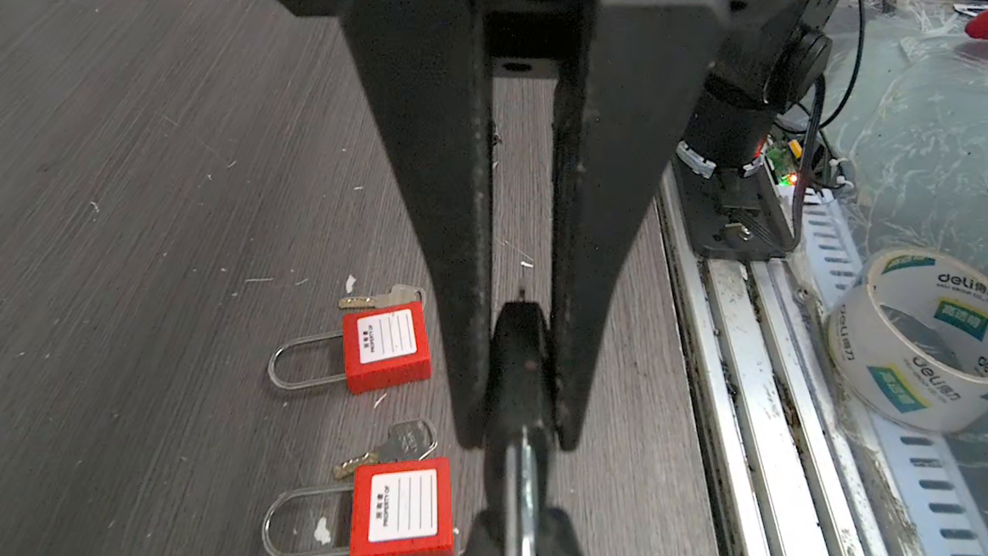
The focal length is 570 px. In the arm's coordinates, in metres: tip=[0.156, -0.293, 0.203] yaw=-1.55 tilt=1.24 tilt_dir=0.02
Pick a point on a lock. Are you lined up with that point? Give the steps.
Lock: at (518, 352)
Where the gripper would land, going straight down: (512, 549)
Offset right in the image ≈ 0.001 m
Offset up in the image ≈ 0.026 m
Image right, in the arm's axes = (cos(yaw), sin(yaw)) = (cos(-1.55), sin(-1.55)) = (0.021, -1.000)
Image up, in the arm's axes = (-sin(yaw), cos(yaw)) = (1.000, 0.021)
Move = offset right × image right + offset up × image up = 0.001 × (0.021, -1.000) + 0.026 × (1.000, 0.021) = (0.026, 0.000) m
New position = tip + move = (0.156, -0.293) + (0.026, 0.000) = (0.182, -0.293) m
Length of the move = √(0.026² + 0.000²) = 0.026 m
Lined up (within 0.02 m)? 0.026 ≥ 0.02, so no
